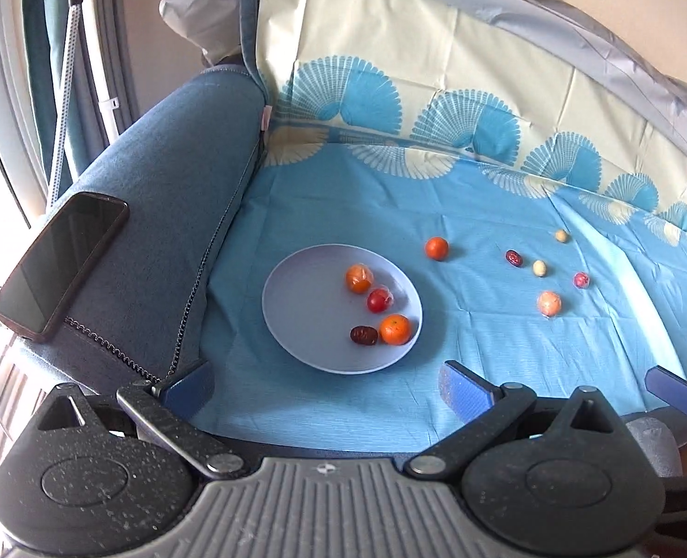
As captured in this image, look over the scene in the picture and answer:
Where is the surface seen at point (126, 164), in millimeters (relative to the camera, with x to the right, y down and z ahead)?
(-255, -136, 334)

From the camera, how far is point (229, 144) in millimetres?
503

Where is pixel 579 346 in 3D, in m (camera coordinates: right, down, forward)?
(0.377, 0.106, 0.448)

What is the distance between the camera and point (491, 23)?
534 millimetres

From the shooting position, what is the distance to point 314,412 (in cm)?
34.7

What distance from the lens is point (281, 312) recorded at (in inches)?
16.15

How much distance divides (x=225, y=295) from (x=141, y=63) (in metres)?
0.867

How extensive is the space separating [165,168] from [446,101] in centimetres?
58.6

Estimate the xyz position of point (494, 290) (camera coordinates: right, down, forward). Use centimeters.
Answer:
(23.7, 1.8, 50.5)

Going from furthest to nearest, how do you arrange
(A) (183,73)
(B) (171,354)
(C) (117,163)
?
(A) (183,73) > (C) (117,163) > (B) (171,354)

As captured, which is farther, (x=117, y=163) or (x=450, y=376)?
(x=117, y=163)

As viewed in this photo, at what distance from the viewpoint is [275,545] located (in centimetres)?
4.0

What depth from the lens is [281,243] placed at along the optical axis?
0.513 metres

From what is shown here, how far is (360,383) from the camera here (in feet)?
1.240

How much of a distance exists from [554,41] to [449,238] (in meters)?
0.554

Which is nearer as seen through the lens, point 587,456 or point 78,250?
point 587,456

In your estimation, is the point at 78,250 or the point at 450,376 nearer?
the point at 450,376

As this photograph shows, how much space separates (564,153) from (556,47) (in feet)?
0.899

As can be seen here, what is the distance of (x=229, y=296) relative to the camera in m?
0.424

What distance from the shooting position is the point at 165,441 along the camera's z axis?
6.4cm

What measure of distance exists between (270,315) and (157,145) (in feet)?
0.869

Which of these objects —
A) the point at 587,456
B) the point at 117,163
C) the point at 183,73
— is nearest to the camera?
the point at 587,456

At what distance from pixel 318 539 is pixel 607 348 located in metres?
0.614
